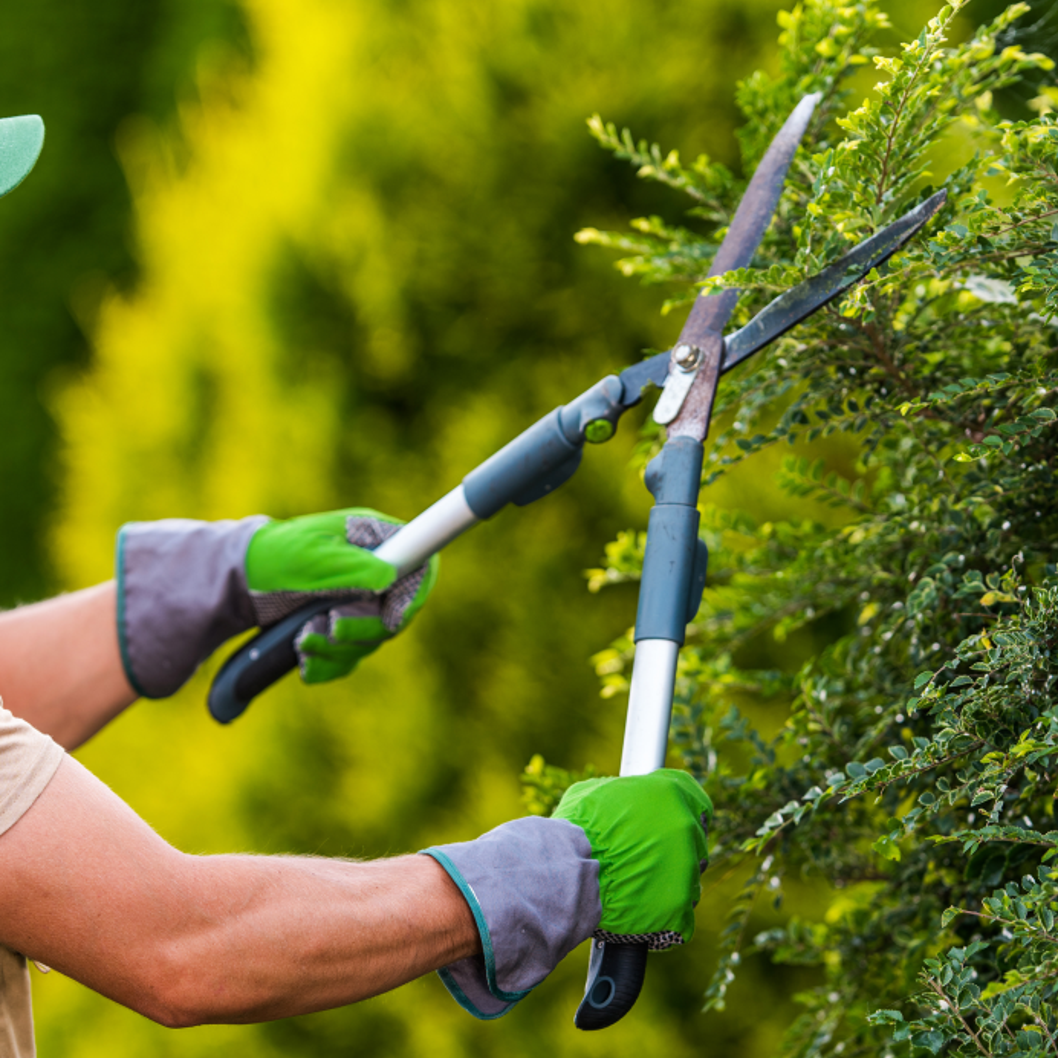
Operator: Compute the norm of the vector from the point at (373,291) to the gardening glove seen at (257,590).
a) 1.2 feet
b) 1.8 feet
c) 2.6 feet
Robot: b
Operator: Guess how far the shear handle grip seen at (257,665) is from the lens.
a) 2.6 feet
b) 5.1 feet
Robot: b
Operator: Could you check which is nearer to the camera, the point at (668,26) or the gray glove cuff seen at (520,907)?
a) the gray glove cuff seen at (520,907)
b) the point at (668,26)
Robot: a
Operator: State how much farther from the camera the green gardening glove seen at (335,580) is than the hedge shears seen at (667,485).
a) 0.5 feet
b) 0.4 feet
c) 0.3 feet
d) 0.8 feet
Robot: d
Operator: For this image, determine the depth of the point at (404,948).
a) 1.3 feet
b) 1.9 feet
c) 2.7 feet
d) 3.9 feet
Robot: d
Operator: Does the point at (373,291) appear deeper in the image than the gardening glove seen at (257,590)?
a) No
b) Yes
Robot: b
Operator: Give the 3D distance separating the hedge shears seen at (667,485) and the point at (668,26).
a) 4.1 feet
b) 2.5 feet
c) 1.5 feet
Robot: b
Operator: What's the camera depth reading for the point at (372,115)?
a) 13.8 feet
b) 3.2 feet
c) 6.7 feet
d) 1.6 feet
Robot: c
